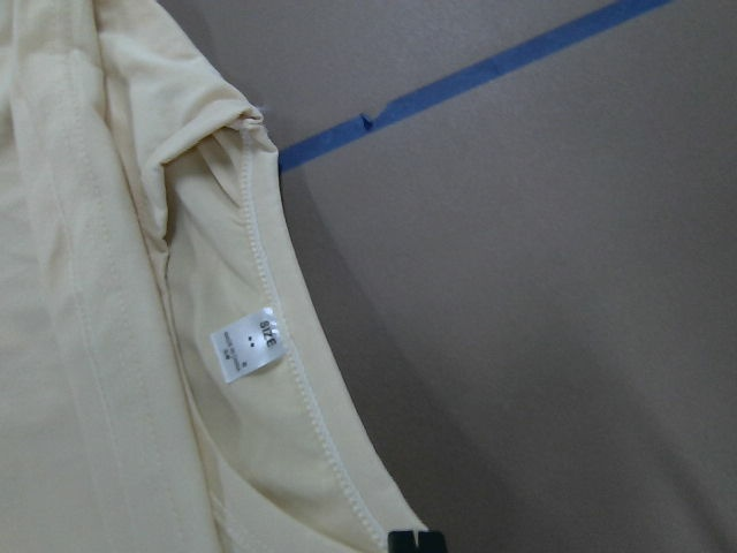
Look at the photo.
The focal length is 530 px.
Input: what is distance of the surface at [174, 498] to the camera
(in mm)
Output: 195 millimetres
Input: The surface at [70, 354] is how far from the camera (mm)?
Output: 215 millimetres
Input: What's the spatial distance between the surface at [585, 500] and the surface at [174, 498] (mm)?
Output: 147 millimetres
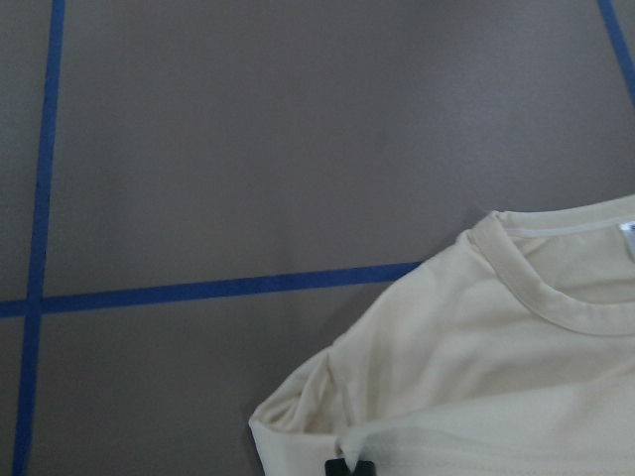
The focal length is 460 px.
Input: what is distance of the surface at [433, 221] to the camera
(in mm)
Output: 287 millimetres
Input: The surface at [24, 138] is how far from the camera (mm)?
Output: 313 millimetres
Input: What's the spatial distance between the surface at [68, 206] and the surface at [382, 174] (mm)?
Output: 203 millimetres
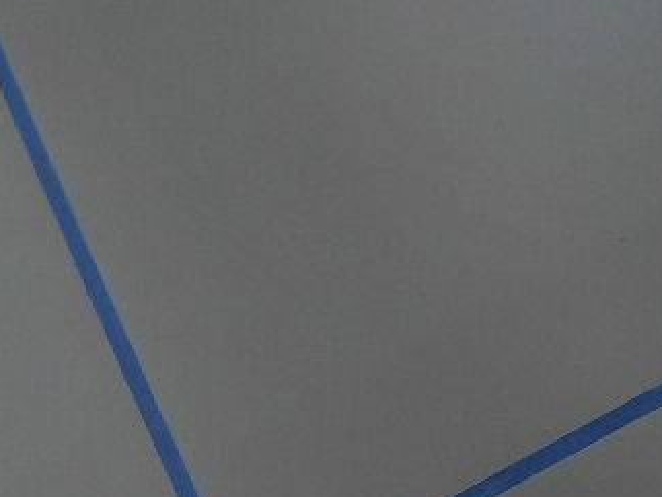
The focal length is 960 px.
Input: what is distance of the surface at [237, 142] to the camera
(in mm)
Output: 546 millimetres
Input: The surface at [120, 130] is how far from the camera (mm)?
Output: 561 millimetres
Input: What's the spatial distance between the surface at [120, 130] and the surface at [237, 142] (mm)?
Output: 69 millimetres
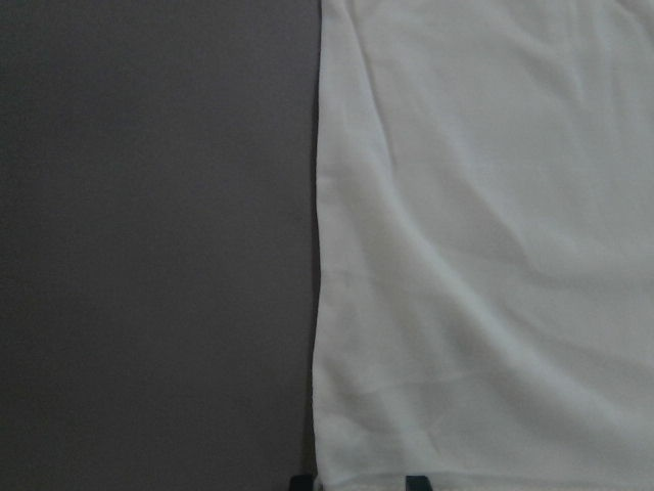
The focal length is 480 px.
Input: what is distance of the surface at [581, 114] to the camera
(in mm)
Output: 169 millimetres
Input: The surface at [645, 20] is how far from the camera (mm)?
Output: 173 millimetres
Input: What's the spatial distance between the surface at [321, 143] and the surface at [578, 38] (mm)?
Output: 101 millimetres
